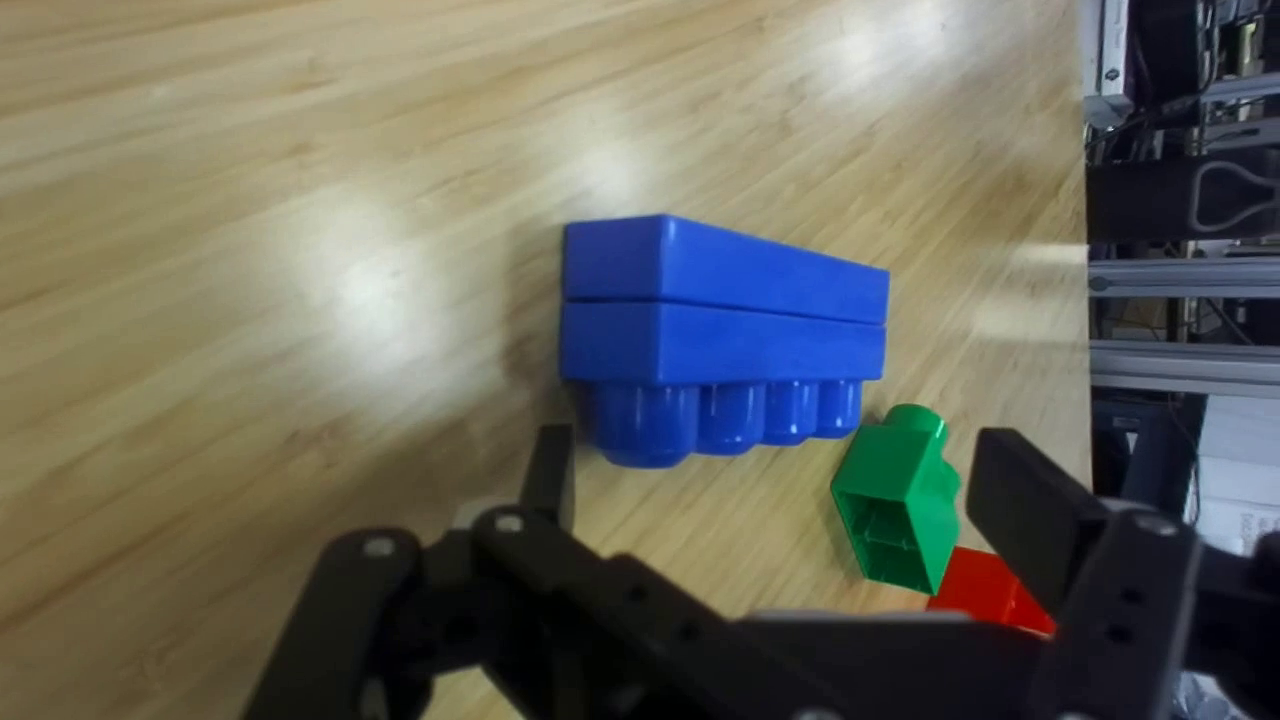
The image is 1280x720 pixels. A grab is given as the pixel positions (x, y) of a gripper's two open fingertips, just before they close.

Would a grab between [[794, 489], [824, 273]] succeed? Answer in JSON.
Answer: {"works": false, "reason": "off_balance"}

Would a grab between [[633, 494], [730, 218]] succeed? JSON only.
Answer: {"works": true}

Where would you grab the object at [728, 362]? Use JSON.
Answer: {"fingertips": [[715, 476], [732, 213]]}

